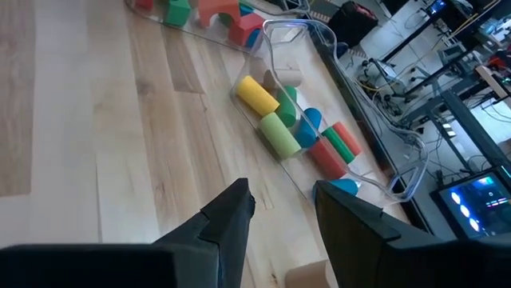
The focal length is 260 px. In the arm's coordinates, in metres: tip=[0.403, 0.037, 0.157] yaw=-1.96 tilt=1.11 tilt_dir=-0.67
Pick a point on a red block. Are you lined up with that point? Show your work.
Red block: at (251, 21)
Where the gripper would land if it went straight down: (179, 269)
Offset right in the picture ≈ 0.032 m
Offset up in the picture ≈ 0.377 m
Picture right, in the arm's axes = (cos(yaw), sin(yaw)) = (cos(-1.96), sin(-1.96)) = (-0.379, -0.925)
Picture up, in the arm's axes = (-sin(yaw), cos(yaw)) = (0.925, -0.379)
Move = offset right × picture right + offset up × picture up = 0.032 × (-0.379, -0.925) + 0.377 × (0.925, -0.379) = (0.337, -0.172) m
Goal = tip + move = (0.403, 0.037) + (0.337, -0.172) = (0.740, -0.135) m
Length of the move = √(0.337² + (-0.172)²) = 0.378 m
Lined up (within 0.02 m)? 0.378 ≥ 0.02, so no
